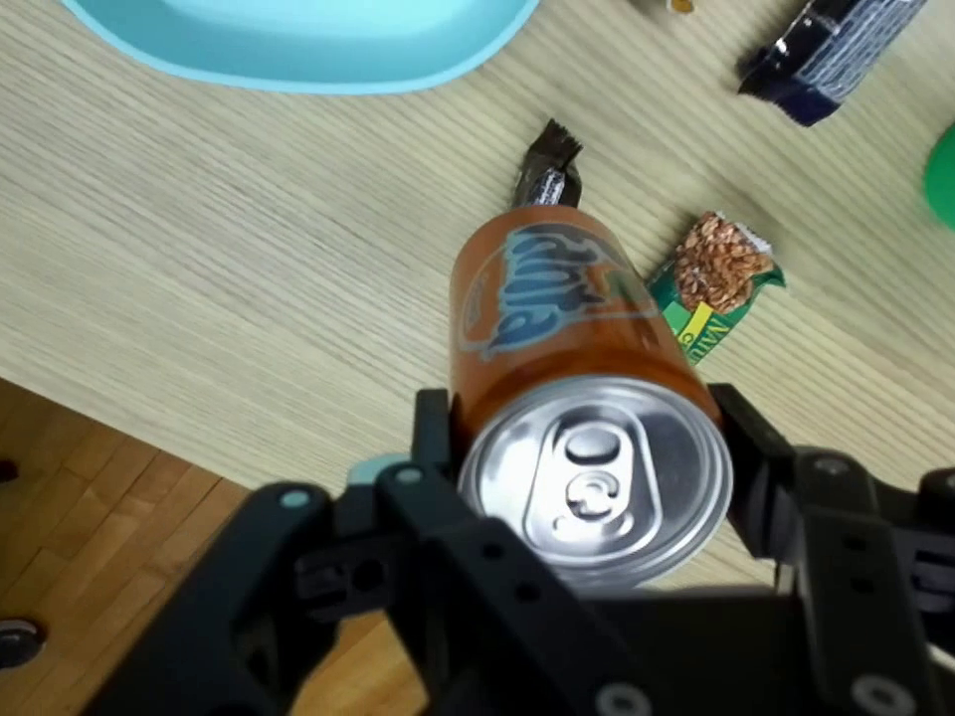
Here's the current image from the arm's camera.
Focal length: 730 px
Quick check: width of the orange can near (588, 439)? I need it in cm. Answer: 5.2
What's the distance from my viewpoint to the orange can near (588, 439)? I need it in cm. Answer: 14.4
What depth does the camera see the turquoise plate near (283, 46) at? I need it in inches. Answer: 10.9
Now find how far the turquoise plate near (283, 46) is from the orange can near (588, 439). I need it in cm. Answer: 20.9
